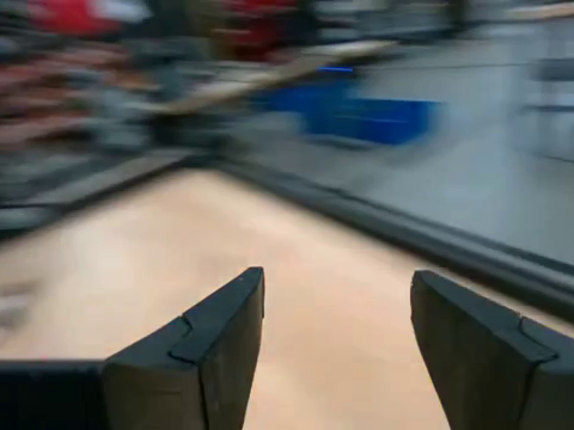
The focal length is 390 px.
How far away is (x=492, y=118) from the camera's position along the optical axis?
3087mm

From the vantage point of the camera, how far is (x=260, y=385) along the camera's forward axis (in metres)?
0.268

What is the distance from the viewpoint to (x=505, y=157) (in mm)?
2442

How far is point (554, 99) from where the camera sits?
8.103ft

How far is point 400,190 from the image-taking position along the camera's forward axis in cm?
237.3

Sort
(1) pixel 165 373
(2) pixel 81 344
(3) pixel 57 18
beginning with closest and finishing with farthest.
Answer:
(1) pixel 165 373 < (2) pixel 81 344 < (3) pixel 57 18

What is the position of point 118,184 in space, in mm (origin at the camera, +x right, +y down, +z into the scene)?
(-306, -55, 709)

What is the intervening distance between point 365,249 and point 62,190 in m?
0.614

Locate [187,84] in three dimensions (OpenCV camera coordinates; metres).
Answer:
(-0.582, -0.765, 2.271)

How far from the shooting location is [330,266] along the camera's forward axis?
37.2cm

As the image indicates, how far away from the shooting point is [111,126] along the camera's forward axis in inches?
86.69

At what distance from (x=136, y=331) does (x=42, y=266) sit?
248 mm

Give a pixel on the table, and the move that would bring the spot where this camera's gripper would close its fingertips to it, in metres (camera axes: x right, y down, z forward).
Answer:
(307, 287), offset (0.006, 0.047, 0.243)

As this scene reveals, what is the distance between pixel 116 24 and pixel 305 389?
2413 mm

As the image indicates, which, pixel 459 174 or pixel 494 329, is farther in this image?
pixel 459 174

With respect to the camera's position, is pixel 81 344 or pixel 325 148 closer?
pixel 81 344

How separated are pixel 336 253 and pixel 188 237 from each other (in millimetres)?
205

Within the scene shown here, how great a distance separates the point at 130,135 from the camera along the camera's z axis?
7.423 ft
